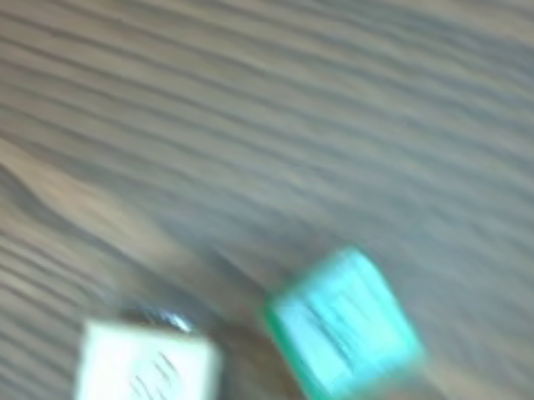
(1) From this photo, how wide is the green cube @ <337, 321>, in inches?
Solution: 1.2
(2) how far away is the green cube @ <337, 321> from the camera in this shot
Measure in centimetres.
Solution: 17.0
